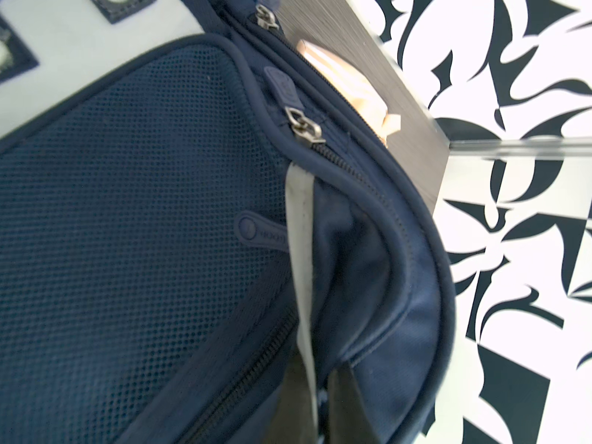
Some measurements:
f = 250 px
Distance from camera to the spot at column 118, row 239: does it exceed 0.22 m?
No
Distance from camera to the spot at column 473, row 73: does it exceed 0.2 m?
Yes
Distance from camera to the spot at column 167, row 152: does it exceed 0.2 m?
No
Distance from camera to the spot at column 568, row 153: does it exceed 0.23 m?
Yes
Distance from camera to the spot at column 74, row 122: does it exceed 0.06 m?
Yes
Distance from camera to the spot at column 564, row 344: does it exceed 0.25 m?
Yes
